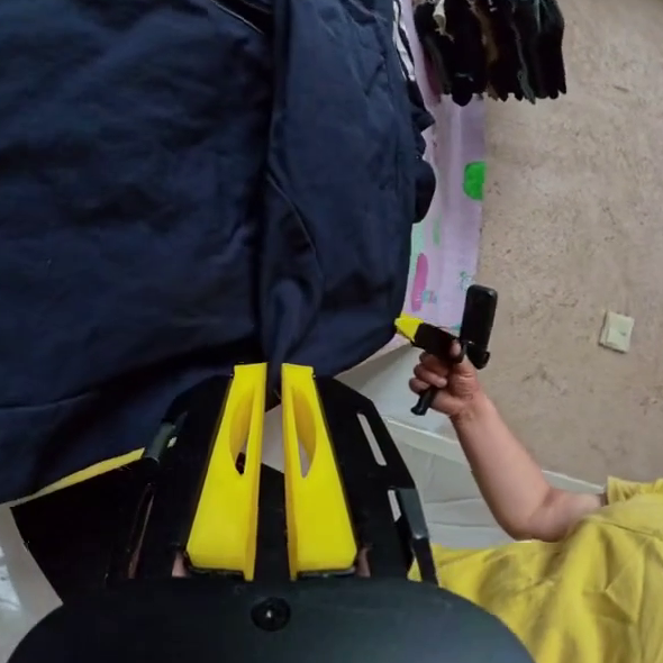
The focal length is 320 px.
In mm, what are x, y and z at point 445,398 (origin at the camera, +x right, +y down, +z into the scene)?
(159, 88, 417)

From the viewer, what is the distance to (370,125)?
22.2 cm

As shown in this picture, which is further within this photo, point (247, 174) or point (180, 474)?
point (247, 174)

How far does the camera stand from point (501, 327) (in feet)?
3.008

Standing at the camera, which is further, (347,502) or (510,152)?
(510,152)

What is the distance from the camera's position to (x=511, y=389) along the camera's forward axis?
0.910m

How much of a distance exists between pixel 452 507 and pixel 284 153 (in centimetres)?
160.6

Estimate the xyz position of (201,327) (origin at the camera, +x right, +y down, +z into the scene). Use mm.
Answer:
(-60, -3, 139)

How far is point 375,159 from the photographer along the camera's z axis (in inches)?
9.29

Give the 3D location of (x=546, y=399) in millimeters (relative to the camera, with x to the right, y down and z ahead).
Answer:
(678, 188, 856)

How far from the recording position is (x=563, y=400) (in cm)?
82.9

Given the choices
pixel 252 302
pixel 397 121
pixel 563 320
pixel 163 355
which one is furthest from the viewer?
pixel 563 320

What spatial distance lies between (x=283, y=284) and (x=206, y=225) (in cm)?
5.5

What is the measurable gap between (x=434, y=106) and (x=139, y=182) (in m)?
0.817

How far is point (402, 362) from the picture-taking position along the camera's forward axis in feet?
3.534

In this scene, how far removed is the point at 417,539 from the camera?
0.063m

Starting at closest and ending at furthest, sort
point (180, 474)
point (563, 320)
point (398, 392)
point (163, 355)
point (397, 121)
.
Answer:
point (180, 474) → point (163, 355) → point (397, 121) → point (563, 320) → point (398, 392)

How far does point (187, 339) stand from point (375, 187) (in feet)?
0.627

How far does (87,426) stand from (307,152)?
18.5 cm

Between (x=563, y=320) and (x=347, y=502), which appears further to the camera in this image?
(x=563, y=320)

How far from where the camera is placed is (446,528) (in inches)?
53.05

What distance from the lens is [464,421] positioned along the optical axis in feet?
1.423

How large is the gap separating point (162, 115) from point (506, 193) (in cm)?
103.6
